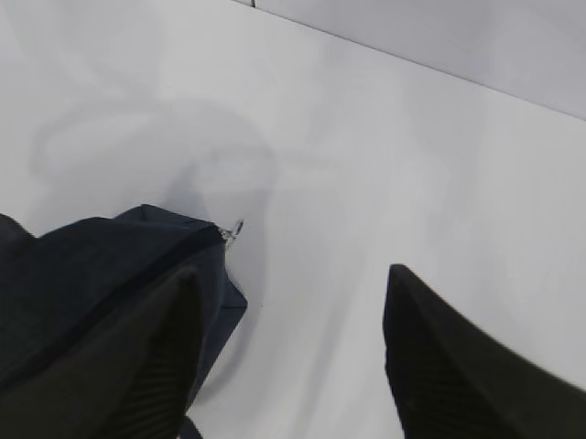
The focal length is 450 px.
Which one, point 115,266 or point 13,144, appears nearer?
point 115,266

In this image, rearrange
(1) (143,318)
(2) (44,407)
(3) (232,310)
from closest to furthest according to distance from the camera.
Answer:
(2) (44,407), (1) (143,318), (3) (232,310)

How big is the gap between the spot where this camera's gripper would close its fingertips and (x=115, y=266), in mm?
145

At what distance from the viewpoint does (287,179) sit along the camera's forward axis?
0.426m

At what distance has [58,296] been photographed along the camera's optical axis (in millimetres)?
224

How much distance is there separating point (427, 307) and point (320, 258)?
12.48 inches

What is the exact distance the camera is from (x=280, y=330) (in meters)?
0.396

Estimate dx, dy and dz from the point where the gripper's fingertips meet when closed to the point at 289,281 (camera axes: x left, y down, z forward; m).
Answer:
(0.004, 0.046, 0.284)

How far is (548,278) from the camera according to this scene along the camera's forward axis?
405 millimetres

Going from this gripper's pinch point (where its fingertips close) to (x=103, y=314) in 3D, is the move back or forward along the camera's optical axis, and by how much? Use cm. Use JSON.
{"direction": "forward", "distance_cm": 10.5}

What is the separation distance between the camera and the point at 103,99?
1.448 feet

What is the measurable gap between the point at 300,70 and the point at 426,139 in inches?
5.55

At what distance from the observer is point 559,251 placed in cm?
41.0

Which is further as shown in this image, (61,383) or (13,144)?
(13,144)

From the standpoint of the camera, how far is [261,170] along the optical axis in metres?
0.428

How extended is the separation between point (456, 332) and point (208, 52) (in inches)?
16.74

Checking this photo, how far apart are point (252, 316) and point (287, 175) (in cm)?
13.4

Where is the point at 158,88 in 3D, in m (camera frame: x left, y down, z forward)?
(0.134, -0.113, 0.445)

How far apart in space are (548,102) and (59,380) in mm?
476

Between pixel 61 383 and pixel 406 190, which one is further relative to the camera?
pixel 406 190

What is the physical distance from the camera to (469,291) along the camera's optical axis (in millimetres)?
403

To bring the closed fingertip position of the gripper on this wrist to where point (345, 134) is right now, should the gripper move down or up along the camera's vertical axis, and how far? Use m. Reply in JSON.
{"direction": "up", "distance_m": 0.091}

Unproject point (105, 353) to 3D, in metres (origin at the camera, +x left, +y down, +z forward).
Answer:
(0.033, 0.026, 0.078)

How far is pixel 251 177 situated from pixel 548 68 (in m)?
0.279

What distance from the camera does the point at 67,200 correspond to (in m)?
0.419

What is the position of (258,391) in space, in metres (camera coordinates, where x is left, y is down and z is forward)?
(0.031, 0.162, 0.385)

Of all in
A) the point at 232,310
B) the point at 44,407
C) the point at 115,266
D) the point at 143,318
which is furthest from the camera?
the point at 232,310
